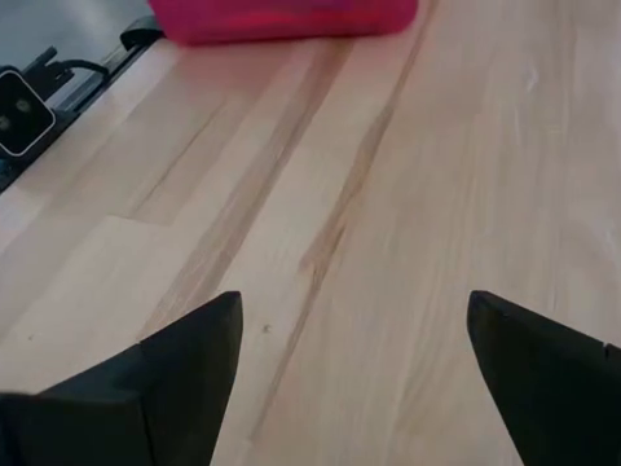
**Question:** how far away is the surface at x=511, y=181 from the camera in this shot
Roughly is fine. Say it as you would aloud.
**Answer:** Two hundred one millimetres

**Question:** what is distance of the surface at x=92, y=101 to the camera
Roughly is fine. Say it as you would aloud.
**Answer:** Three hundred twenty-six millimetres

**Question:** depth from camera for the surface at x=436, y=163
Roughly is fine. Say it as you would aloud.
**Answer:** Two hundred eighteen millimetres

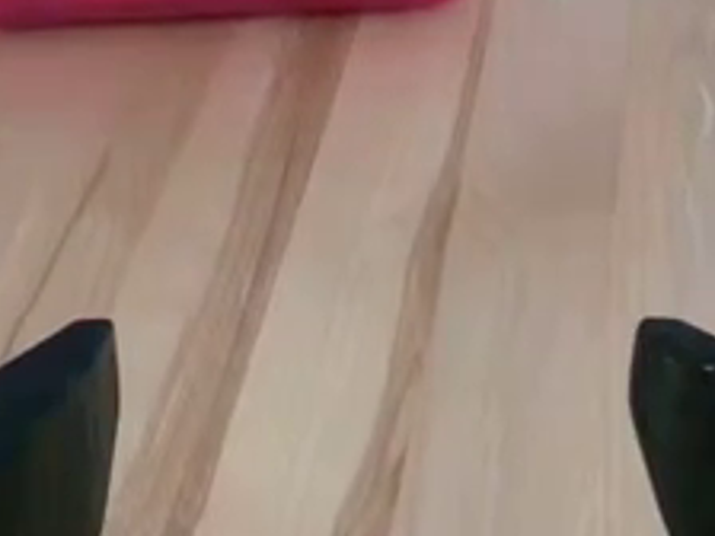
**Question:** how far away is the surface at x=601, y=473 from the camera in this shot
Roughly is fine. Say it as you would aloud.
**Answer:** Two hundred sixty-three millimetres

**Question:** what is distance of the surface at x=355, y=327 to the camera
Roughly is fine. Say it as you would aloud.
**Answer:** Two hundred ninety-five millimetres

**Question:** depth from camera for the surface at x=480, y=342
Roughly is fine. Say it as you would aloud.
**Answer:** Two hundred eighty-eight millimetres

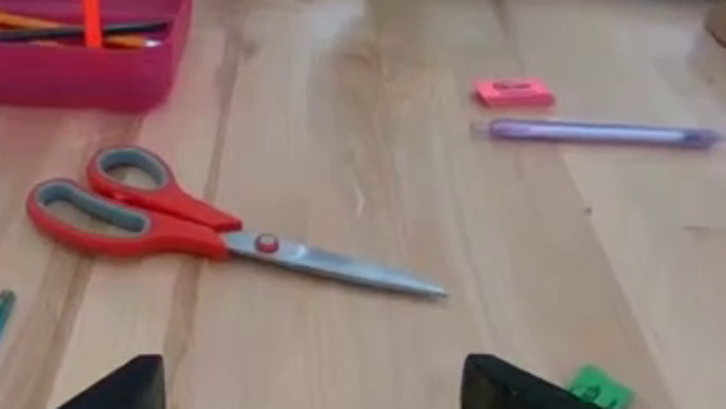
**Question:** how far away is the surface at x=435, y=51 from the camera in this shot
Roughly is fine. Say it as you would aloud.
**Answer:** Four hundred ninety-two millimetres

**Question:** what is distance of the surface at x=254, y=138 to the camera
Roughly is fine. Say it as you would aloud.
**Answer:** Three hundred eighty millimetres

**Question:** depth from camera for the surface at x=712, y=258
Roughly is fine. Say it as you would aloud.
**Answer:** Three hundred fifty-one millimetres

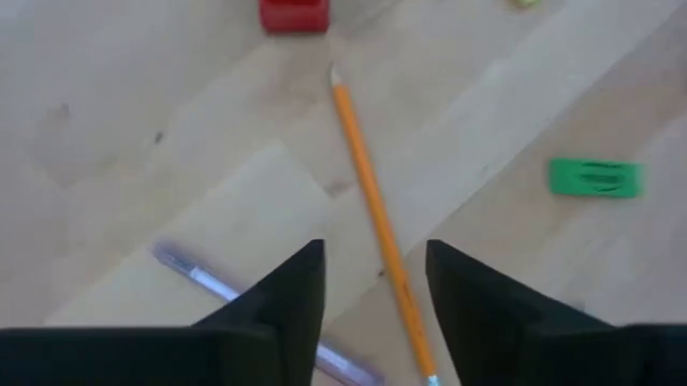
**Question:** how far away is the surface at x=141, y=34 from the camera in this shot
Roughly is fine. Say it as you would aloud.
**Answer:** One hundred eighty-nine millimetres

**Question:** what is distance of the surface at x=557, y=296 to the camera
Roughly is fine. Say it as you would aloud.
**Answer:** One hundred eighty-five millimetres

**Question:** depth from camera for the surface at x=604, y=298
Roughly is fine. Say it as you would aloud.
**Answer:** One hundred eighty-seven millimetres

